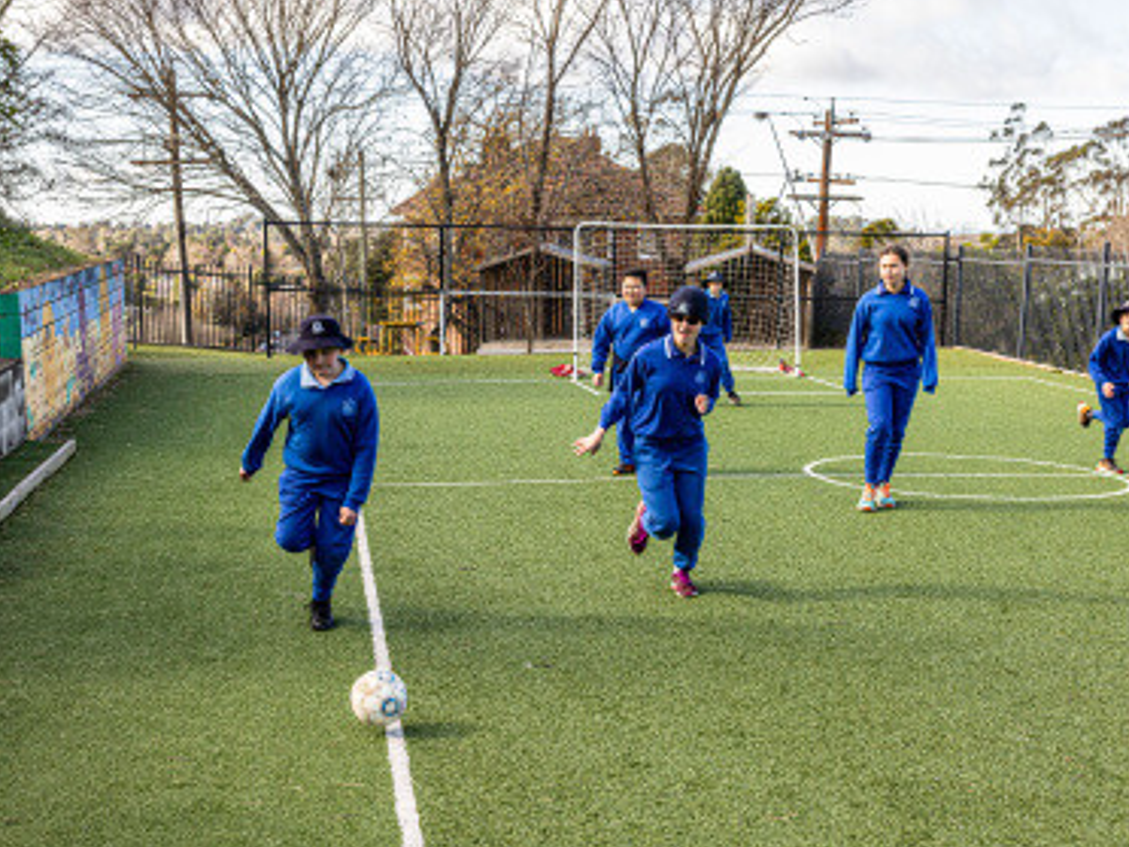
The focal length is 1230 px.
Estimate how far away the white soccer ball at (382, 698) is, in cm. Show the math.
Edges: (349, 698), (407, 698)
True size ≈ 24.8 cm
Size in pixels = 407 - 349 = 58 px
Distance from the camera = focal length · true size / size in pixels = 1230 · 24.8 / 58 = 525.9 cm
